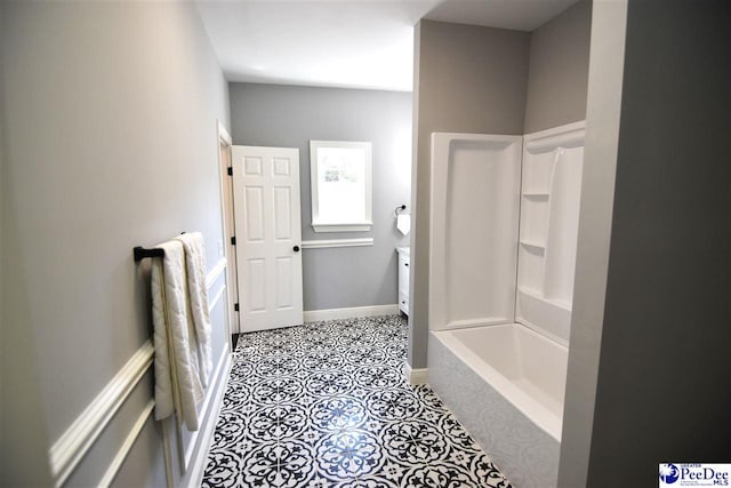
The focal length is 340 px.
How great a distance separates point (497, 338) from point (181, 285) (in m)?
2.27

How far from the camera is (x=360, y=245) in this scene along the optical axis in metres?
3.98

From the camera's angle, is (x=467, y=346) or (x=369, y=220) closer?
(x=467, y=346)

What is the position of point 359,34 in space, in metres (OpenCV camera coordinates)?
(-0.05, -1.53, 2.47)

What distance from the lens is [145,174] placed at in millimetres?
1240

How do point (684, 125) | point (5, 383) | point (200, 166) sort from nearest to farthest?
point (5, 383) → point (684, 125) → point (200, 166)

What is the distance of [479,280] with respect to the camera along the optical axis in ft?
8.66

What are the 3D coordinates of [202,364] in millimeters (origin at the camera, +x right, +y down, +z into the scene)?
(-676, 498, 1406)

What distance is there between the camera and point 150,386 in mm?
1234

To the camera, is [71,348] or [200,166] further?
[200,166]

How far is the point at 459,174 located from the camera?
2.52 meters

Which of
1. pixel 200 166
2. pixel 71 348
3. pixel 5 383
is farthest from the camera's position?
pixel 200 166

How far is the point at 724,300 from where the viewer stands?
1.21 meters

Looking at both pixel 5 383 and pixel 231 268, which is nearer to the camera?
pixel 5 383

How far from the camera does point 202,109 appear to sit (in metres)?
2.23

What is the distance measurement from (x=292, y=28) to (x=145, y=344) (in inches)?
87.1

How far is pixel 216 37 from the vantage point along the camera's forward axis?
8.14 feet

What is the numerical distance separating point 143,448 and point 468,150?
2.47m

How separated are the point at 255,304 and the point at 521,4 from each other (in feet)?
11.2

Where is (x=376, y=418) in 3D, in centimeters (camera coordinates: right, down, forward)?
(7, 116, 225)

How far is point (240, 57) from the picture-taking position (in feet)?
9.32

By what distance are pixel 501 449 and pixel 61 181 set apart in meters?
2.15

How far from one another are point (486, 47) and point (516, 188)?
1031mm
